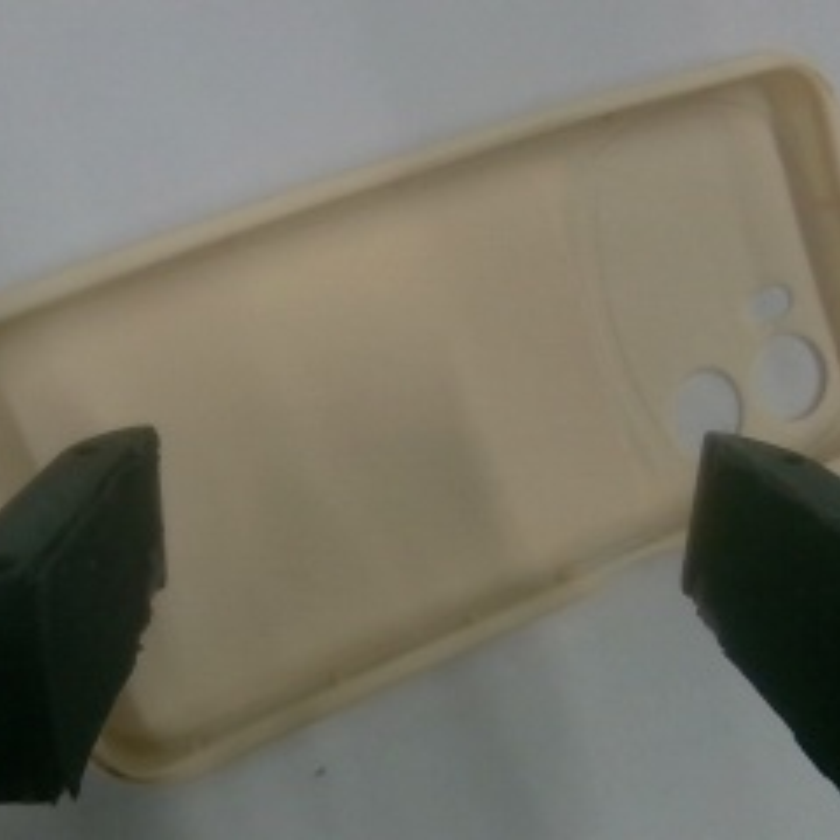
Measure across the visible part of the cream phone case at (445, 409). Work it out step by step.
True size ≈ 8.7 cm
Edges: (350, 171), (528, 616)
Size in pixels = √((528 − 350)² + (616 − 171)²) = 479 px
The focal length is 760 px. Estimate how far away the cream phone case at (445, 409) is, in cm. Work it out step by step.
Depth = focal length × true size / size in pixels = 760 × 8.7 / 479 = 13.8 cm
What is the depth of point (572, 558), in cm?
14.5
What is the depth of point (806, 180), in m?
0.15
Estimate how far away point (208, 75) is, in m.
0.13
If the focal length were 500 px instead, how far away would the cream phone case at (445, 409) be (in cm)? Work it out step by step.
Depth = focal length × true size / size in pixels = 500 × 8.7 / 479 = 9.1 cm
